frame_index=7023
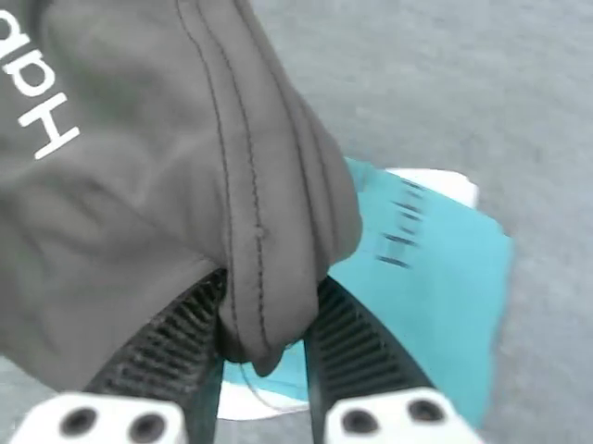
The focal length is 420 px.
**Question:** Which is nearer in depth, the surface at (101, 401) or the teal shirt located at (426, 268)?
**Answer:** surface at (101, 401)

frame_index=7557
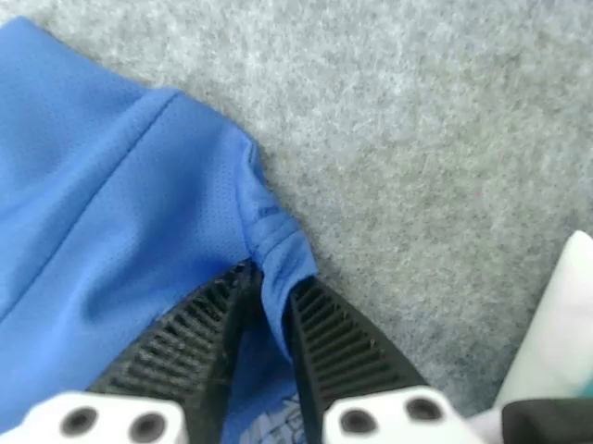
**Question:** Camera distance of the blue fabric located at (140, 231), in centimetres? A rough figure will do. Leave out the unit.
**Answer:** 12

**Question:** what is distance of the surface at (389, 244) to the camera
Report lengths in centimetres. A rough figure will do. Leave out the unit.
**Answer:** 13

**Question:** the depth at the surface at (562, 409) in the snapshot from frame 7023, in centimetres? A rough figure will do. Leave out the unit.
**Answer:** 29

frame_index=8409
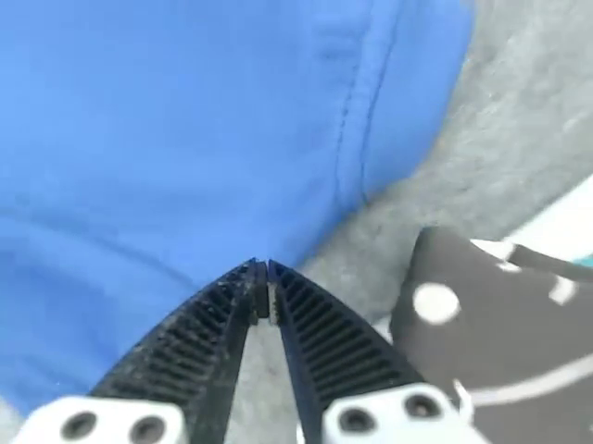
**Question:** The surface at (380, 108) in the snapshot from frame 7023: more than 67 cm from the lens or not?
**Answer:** No

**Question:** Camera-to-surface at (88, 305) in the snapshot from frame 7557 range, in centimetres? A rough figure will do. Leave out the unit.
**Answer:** 12

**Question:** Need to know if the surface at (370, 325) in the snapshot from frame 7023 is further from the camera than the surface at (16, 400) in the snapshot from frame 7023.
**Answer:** No

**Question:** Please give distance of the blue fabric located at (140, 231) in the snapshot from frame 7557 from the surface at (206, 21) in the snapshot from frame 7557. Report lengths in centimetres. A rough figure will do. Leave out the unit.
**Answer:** 6

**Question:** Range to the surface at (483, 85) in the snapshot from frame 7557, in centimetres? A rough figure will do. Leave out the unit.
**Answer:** 12

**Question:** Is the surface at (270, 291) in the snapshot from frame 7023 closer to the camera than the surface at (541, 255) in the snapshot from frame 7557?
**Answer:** Yes

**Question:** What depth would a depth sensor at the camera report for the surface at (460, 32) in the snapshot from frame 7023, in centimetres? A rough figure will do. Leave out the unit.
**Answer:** 30

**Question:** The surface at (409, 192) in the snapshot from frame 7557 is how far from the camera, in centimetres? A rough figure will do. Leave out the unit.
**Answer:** 13

